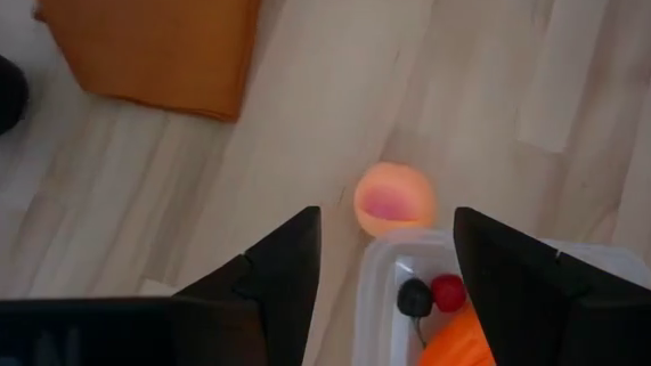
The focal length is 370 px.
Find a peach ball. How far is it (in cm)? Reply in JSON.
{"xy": [395, 197], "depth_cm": 22.7}
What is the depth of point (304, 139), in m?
0.275
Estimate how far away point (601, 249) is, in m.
0.214
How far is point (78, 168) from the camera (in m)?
0.267
